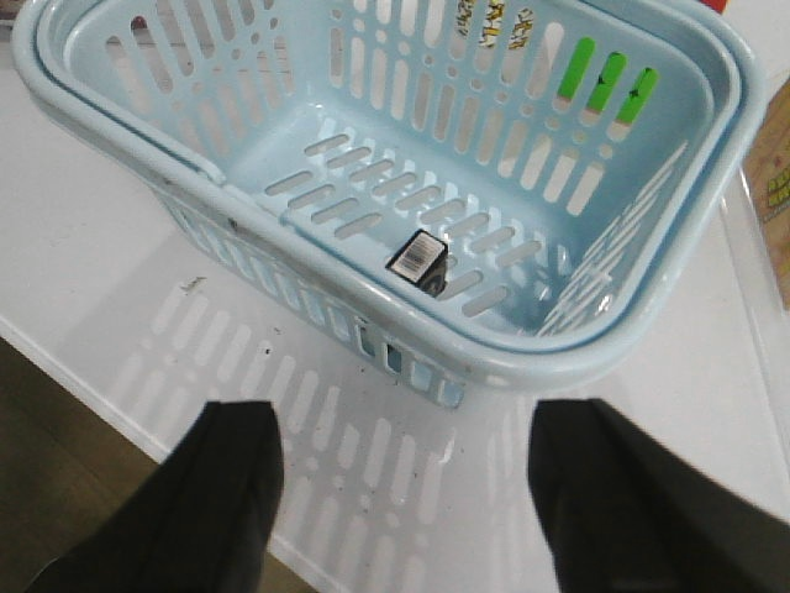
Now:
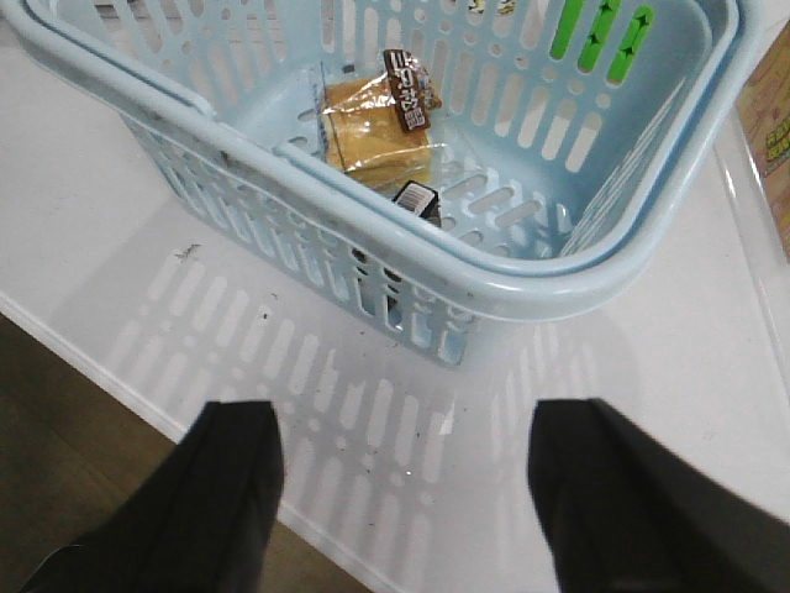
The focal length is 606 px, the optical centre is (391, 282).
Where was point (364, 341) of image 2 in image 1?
[364, 379]
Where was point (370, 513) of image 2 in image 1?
[366, 554]
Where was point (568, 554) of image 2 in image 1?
on the gripper
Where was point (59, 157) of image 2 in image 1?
[68, 186]
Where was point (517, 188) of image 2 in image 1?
[519, 228]
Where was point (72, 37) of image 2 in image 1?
[86, 96]
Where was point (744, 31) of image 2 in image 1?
[746, 107]
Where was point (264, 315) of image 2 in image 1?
[266, 350]
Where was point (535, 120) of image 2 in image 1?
[537, 163]
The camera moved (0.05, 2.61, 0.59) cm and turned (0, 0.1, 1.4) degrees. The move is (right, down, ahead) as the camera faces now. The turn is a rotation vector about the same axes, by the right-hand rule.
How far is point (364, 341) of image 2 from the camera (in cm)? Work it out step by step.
Match in image 1: (364, 379)
Lens distortion: small
Corrected for the turn = (364, 379) rotated by (0, -0.1, -1.4) degrees = (365, 380)
Parallax in y = 380 − 341 = 39 px
Pixels from centre = 380 − 282 = 98 px
Depth = (focal length × move down − pixels from centre × move ahead) / parallax = (606 × 2.61 − 98 × 0.59) / 39 = (1581.66 − 57.82) / 39 = 1523.84 / 39 = 39.1 cm
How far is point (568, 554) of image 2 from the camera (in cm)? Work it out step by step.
Match in image 1: it moves with the camera, so can't triangulate
Estimated depth ≈ 9.1 cm
